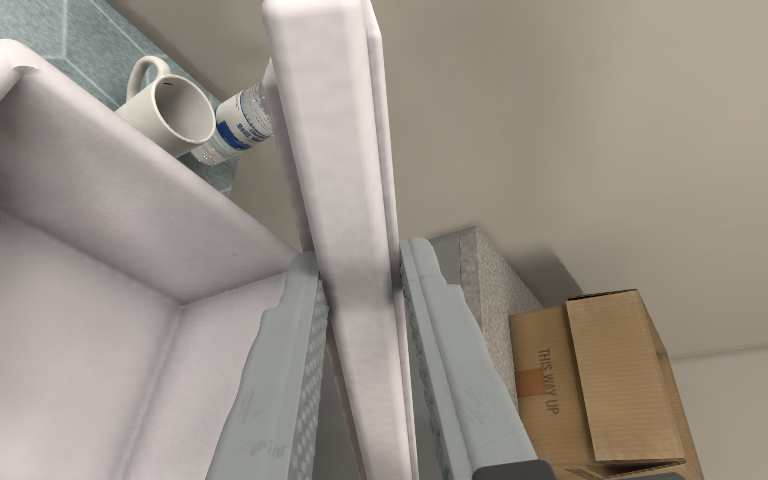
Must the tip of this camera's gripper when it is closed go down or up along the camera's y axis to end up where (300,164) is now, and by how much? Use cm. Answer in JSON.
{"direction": "up", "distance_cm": 2.9}

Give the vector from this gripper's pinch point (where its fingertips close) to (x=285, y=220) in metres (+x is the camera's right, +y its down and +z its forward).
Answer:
(-0.196, -0.050, 0.807)

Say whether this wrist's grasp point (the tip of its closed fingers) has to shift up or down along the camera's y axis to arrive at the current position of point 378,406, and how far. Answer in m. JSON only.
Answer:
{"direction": "down", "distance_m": 0.056}

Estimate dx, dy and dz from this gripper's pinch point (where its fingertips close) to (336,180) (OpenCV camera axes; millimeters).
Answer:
(-5, -25, -46)

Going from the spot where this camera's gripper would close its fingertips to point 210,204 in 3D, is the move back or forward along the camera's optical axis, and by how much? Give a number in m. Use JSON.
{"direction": "forward", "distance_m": 0.213}

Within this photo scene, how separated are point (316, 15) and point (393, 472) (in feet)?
0.649

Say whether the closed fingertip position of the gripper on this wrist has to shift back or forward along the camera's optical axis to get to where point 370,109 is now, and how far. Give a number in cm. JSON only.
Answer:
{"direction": "back", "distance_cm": 5.4}

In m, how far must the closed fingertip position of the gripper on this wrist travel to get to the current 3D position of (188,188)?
0.251

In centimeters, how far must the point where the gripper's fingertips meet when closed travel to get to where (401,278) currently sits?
1.5

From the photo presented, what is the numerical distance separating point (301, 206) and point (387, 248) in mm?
34

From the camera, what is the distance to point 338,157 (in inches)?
4.65

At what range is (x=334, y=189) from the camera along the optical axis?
124mm

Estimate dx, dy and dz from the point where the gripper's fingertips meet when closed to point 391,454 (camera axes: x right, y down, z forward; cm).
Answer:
(1.1, 8.6, 4.2)

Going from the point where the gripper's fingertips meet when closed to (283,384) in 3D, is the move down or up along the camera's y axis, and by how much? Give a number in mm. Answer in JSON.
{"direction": "down", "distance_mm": 21}

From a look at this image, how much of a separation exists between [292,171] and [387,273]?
4.4 centimetres

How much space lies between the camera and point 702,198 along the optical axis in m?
0.849

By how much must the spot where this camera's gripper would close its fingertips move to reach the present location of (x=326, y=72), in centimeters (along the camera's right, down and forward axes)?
(-0.6, -4.7, -6.3)

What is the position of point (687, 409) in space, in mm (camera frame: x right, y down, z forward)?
(895, 500, 1389)

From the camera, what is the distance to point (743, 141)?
734mm

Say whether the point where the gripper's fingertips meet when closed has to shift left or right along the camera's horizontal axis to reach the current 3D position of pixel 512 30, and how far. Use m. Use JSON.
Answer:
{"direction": "right", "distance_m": 0.172}
